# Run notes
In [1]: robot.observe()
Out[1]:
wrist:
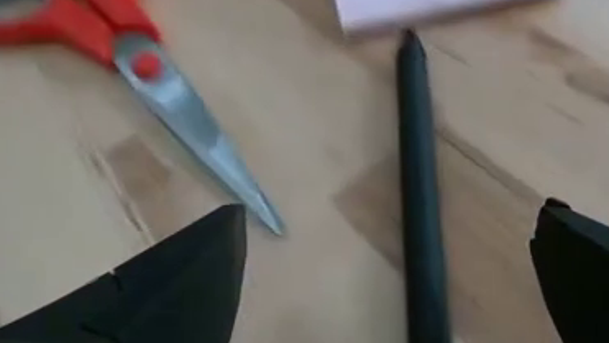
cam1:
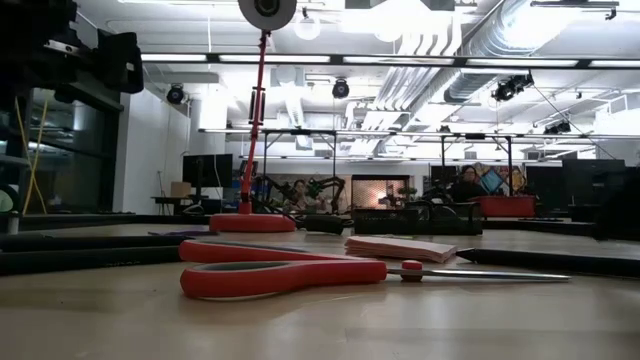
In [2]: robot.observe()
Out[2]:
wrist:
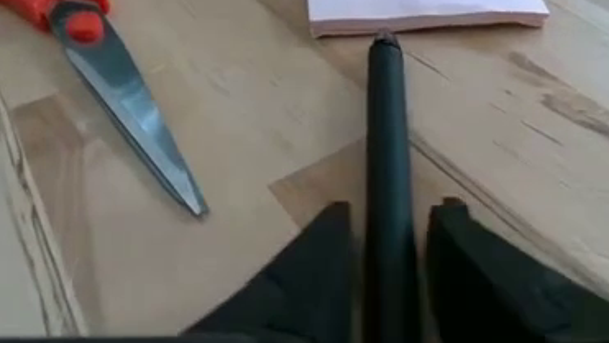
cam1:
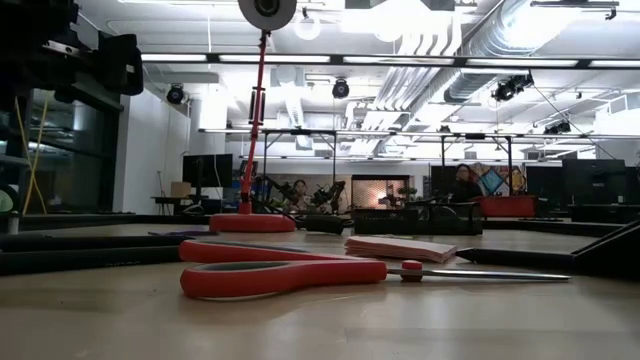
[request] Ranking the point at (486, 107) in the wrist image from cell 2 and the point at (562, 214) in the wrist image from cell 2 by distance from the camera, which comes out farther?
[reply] the point at (486, 107) in the wrist image from cell 2
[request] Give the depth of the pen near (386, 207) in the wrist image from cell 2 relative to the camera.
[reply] about 10 cm
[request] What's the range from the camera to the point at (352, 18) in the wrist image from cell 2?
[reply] about 15 cm
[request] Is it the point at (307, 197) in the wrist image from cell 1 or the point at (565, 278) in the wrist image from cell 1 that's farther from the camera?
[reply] the point at (307, 197) in the wrist image from cell 1
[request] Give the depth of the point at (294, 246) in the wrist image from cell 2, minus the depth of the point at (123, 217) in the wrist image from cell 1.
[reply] -6 cm
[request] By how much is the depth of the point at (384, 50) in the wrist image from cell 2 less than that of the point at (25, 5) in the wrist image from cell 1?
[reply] 8 cm
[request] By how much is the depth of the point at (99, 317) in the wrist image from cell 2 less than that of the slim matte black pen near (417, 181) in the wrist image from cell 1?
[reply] 4 cm
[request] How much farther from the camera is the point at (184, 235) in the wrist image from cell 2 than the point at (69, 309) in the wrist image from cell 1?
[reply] 4 cm
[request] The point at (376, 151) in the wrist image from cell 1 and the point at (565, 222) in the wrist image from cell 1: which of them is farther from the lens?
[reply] the point at (376, 151) in the wrist image from cell 1
